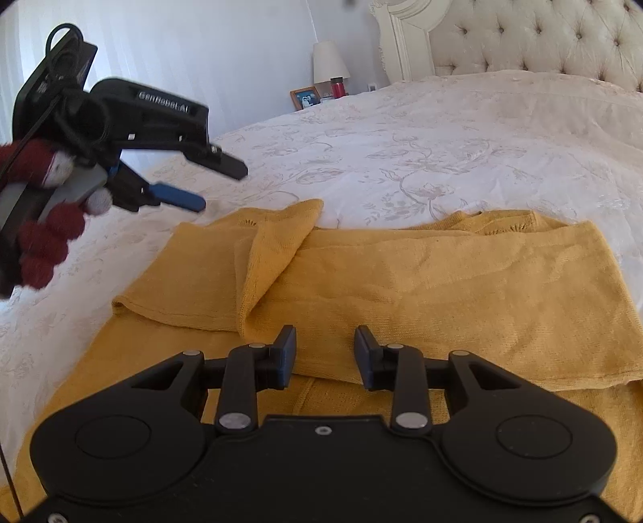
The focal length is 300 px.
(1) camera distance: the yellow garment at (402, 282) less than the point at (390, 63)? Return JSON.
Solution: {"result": true}
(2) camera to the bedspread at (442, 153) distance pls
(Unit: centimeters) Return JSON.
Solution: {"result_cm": 38.6}
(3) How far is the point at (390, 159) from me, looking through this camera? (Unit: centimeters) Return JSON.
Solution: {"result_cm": 39.3}
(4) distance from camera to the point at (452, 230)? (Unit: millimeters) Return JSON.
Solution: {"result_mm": 216}
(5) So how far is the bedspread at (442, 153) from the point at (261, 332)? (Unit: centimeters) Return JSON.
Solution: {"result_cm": 35.6}
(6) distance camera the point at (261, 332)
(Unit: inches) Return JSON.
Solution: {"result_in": 7.0}
